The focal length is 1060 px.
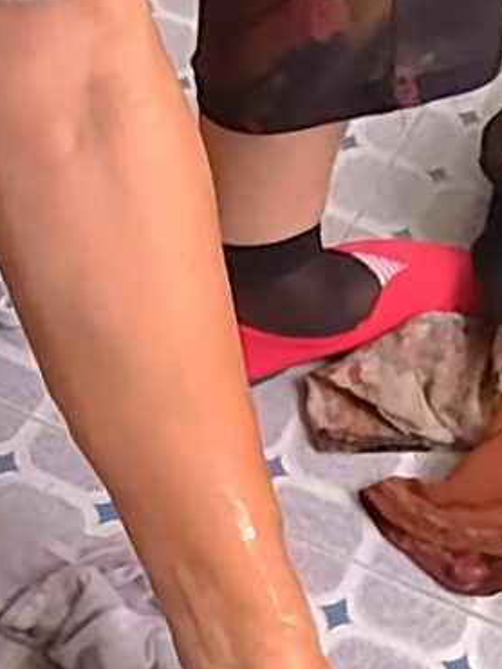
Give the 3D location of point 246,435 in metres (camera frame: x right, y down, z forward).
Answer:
(-0.002, 0.038, 0.399)

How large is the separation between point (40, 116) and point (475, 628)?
394 mm

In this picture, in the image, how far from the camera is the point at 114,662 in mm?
550

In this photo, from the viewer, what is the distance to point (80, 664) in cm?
55.6

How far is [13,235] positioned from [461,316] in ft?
1.283

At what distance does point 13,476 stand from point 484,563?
0.290 metres

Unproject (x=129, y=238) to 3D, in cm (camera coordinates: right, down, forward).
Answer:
(-4.2, -3.2, 37.0)

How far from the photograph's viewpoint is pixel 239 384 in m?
0.399

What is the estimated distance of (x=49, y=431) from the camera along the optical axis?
0.671 m

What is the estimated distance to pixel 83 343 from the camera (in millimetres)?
382

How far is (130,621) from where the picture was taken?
56.9cm

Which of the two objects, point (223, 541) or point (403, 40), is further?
point (403, 40)

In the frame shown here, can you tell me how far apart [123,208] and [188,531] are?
12.1 cm

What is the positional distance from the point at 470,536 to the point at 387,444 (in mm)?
84

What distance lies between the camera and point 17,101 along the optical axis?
348mm

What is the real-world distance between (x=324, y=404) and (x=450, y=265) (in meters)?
0.129

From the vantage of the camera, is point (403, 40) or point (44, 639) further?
point (44, 639)

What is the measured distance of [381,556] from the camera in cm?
62.3

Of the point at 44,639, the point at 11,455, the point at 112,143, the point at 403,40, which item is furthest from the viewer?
the point at 11,455

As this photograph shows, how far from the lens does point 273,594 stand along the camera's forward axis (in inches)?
15.77

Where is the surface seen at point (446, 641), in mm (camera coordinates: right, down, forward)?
(111, 174, 592)

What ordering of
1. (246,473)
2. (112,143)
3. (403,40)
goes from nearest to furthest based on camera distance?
(112,143) < (246,473) < (403,40)

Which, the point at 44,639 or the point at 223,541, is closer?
the point at 223,541
